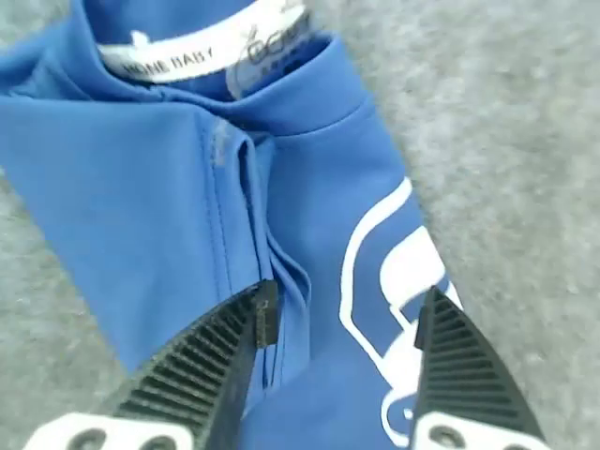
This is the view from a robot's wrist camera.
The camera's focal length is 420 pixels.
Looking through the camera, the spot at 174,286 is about 16.0 cm away.
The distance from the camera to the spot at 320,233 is 16.3 cm.
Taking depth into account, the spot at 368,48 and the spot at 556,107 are 7.4 cm apart.
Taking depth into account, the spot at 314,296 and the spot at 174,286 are 5.4 cm apart.
